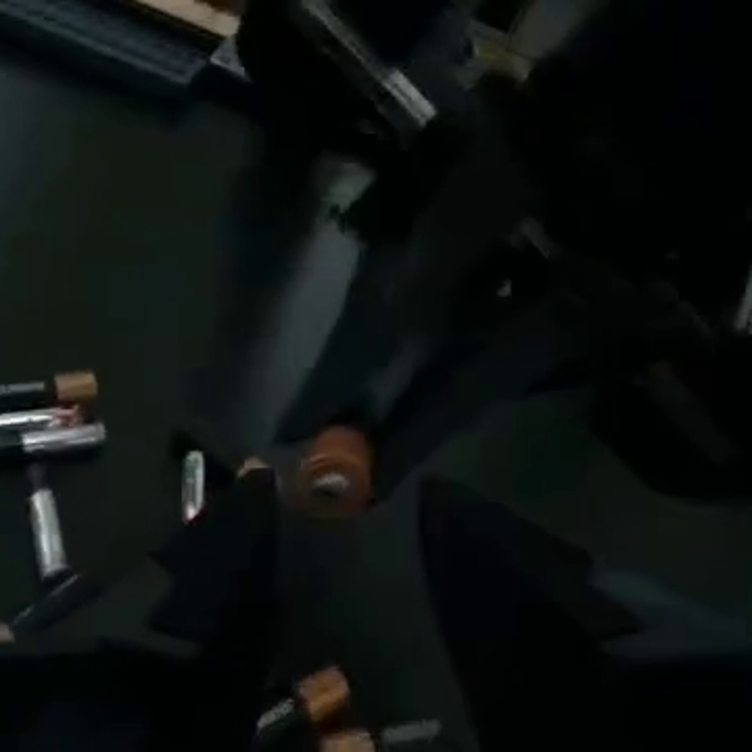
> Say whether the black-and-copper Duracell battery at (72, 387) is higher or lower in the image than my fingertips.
higher
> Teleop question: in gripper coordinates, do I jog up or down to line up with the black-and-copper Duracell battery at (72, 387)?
down
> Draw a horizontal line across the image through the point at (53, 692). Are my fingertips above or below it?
above
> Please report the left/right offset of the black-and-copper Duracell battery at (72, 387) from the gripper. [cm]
left: 9.5
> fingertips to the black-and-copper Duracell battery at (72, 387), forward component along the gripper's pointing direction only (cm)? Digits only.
15.7
